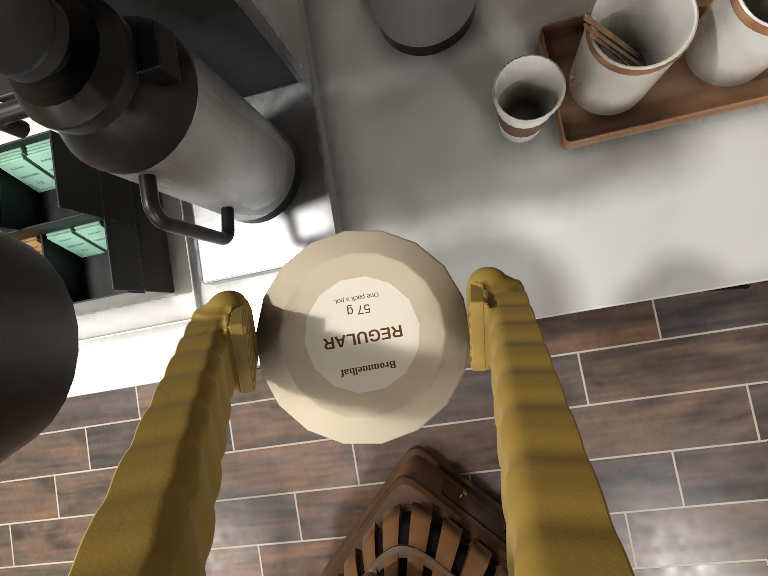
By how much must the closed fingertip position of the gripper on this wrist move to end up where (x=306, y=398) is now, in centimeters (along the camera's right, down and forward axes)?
(-2.5, 3.7, -1.4)

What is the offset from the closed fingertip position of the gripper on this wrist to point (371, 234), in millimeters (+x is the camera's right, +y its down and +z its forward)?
(5, -43, 1)

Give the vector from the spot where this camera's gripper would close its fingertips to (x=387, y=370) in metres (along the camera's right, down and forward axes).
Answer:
(0.013, 0.024, -0.014)

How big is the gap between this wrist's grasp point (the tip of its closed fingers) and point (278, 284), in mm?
45

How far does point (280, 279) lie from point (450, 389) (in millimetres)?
100

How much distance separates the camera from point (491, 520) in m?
1.295

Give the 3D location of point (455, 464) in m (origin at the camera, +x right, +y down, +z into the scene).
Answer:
(0.234, 0.577, 1.503)

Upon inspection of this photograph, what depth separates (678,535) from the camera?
1368 millimetres

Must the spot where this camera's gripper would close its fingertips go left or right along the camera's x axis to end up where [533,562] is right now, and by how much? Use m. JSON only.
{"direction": "right", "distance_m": 0.035}

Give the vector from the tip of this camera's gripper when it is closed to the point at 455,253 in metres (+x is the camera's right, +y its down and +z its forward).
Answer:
(0.115, -0.066, 0.436)

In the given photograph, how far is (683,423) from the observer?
4.523 feet

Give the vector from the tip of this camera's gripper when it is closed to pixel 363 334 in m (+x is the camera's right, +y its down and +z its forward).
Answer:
(0.002, 0.007, -0.012)

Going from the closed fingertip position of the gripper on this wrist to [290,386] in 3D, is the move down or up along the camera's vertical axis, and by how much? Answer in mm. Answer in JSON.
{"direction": "down", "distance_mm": 32}

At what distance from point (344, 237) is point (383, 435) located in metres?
0.099

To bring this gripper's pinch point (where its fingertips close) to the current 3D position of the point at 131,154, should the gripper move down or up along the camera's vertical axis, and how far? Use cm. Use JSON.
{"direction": "up", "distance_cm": 13.8}

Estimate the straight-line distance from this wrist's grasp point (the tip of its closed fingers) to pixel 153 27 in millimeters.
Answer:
328

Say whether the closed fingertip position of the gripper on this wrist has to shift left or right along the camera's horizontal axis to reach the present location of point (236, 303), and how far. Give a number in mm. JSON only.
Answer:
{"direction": "left", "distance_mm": 58}

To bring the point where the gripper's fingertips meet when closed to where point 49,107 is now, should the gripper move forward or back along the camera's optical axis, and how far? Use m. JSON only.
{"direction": "forward", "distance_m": 0.133}

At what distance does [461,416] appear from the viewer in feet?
4.942

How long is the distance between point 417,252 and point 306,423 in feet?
0.329
